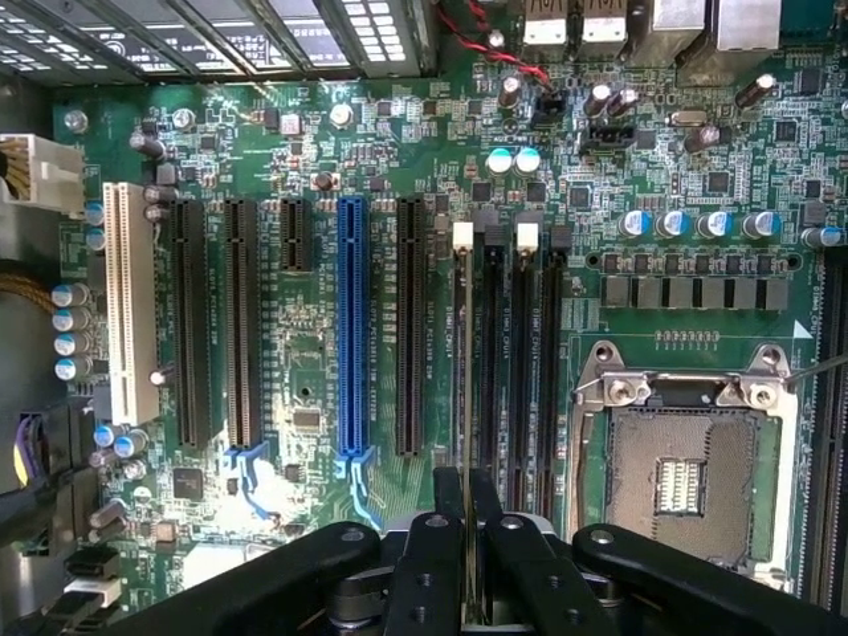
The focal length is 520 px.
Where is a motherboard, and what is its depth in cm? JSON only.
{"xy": [407, 277], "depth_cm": 18.0}
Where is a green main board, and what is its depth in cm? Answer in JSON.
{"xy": [422, 135], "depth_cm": 18.2}
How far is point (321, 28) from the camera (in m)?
0.149
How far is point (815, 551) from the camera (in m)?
0.181
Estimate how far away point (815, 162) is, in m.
0.172
